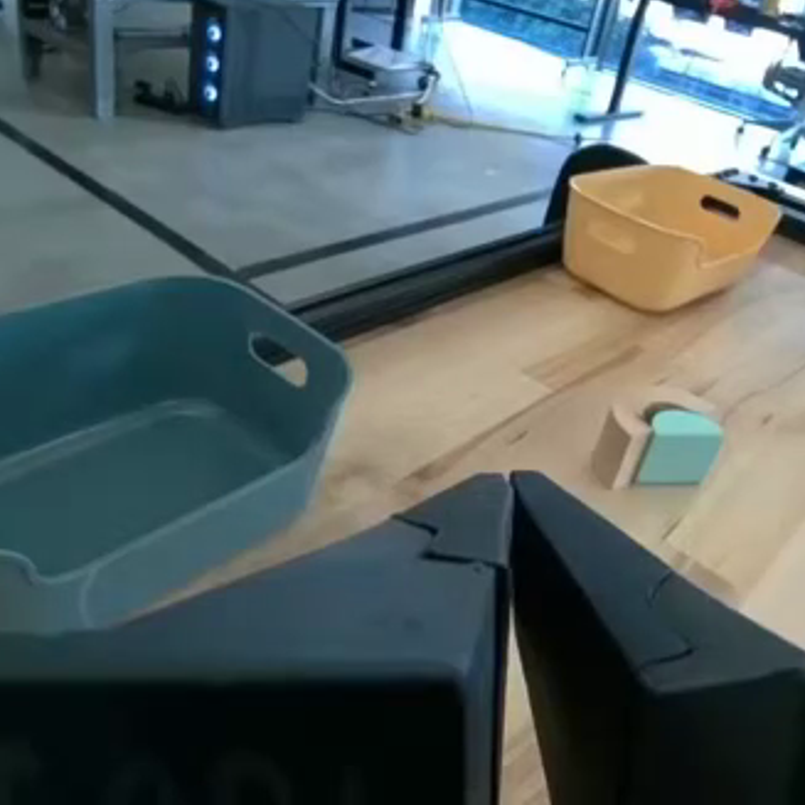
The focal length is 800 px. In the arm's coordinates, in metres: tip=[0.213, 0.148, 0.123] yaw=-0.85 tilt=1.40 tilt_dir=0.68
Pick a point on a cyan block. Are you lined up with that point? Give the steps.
Cyan block: pixel (688, 436)
Going straight down, the gripper lands: below the image
Error right in the image ≈ 0.126 m
Error up in the image ≈ 0.202 m
Image right, in the arm's axes = (cos(yaw), sin(yaw)) = (cos(-0.85), sin(-0.85)) = (0.660, -0.751)
Image up, in the arm's axes = (-sin(yaw), cos(yaw)) = (0.751, 0.660)
Move = error right · image right + error up · image up = 0.126 · (0.660, -0.751) + 0.202 · (0.751, 0.660) = (0.235, 0.039) m
Target = tip + move = (0.213, 0.148) + (0.235, 0.039) = (0.448, 0.187) m
Length of the move = √(0.235² + 0.039²) = 0.238 m
Lined up (within 0.02 m)? 0.238 ≥ 0.02, so no
